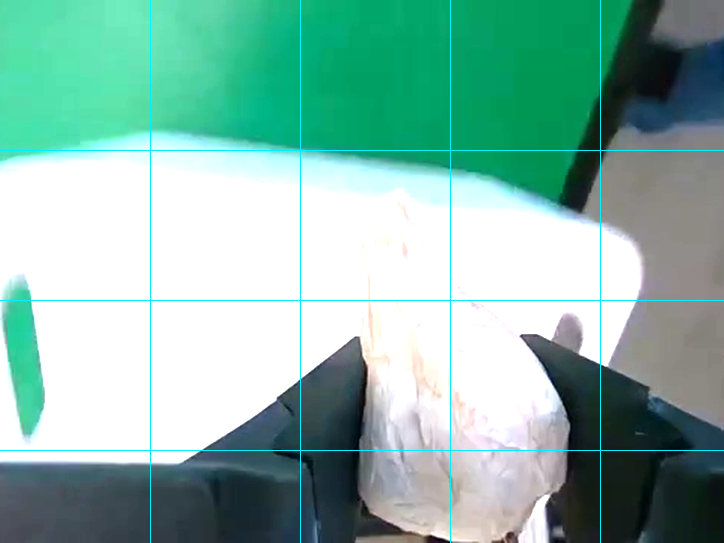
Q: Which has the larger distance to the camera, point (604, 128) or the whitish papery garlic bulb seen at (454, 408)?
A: Point (604, 128) is the farther one.
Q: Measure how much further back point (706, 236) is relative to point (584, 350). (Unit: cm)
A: Point (706, 236) sits 107 cm further back.
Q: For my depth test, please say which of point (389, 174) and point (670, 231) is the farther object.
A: Point (670, 231), by depth.
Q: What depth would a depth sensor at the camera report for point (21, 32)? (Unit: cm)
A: That's 18 cm.
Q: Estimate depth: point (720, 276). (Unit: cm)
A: Approximately 132 cm.
